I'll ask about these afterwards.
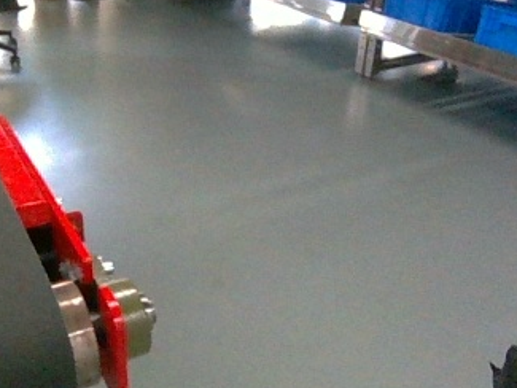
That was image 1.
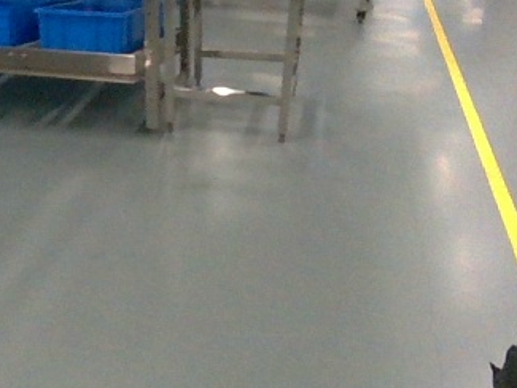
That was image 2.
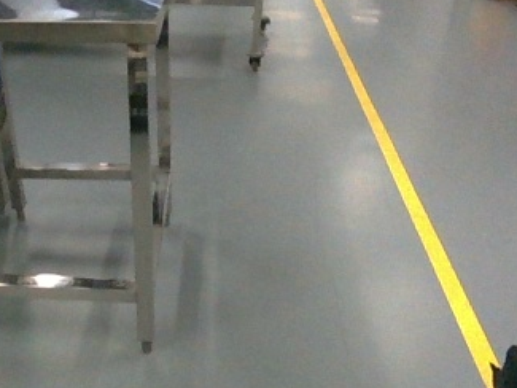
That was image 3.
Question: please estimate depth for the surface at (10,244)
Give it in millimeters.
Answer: 1838 mm

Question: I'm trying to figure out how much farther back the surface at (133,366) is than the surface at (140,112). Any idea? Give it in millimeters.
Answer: 274 mm

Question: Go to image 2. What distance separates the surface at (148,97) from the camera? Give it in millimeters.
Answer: 2530 mm

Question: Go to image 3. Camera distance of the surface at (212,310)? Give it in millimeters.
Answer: 1633 mm

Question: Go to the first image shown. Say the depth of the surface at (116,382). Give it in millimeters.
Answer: 462 mm

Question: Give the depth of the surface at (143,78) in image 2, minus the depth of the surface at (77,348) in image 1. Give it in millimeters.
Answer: 2012 mm

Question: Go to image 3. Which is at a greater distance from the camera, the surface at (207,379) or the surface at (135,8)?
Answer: the surface at (207,379)

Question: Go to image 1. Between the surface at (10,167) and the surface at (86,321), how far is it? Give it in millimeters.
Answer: 243 mm

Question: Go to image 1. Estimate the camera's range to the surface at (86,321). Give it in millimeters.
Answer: 453 mm

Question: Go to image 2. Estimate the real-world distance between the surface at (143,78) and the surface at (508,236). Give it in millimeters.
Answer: 1390 mm

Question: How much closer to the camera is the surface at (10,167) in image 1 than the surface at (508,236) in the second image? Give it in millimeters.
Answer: 1451 mm

